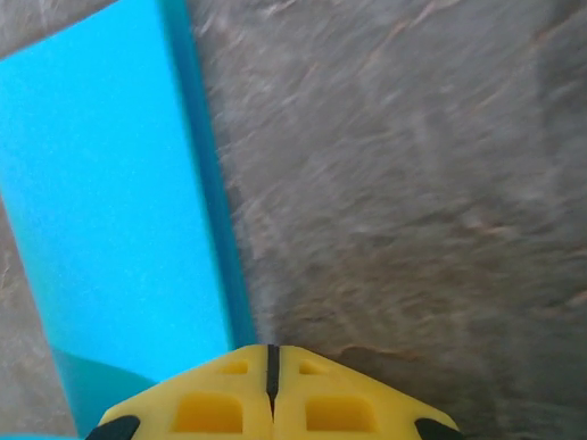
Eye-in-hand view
Would you say pixel (505, 190) is behind pixel (164, 317), depth-wise, from the camera's view?

Nope

How far is pixel (270, 258) from where the picture was taken? In millimetres, please.

Around 90 mm

Depth reading at pixel (7, 92)? In millimetres, please.

Around 130 mm

Pixel (314, 302) is how far from the camera? In millimetres, please.

Around 87 mm

Pixel (11, 11): more than 300 mm from the lens or not?

Nope

How far is pixel (399, 332) from me, looking through this camera? In millimetres, please.

Around 78 mm

